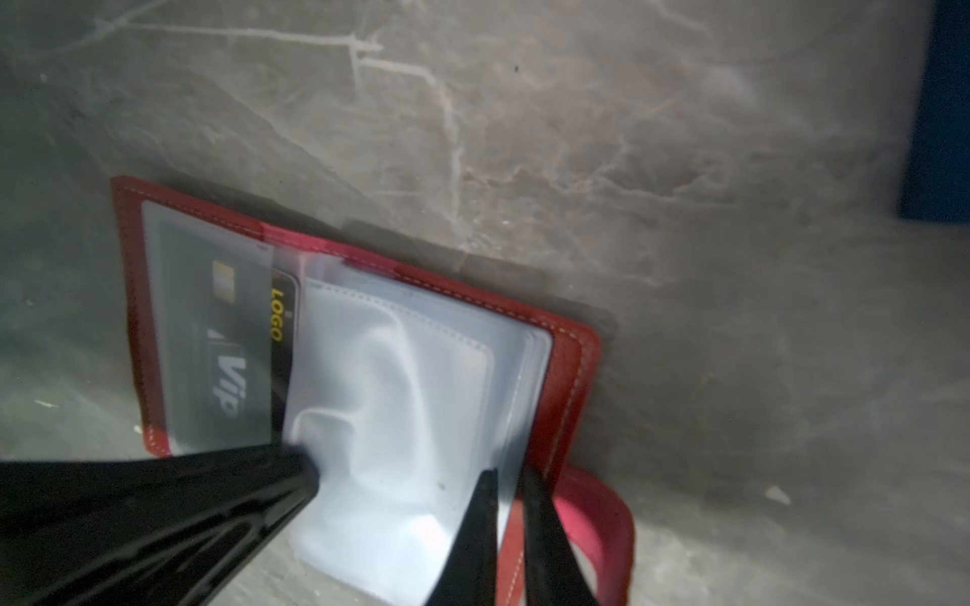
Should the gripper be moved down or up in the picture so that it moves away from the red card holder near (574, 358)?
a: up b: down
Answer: b
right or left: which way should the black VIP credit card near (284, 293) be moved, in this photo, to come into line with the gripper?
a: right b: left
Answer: a
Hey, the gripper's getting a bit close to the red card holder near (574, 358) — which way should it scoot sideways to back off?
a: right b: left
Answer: b
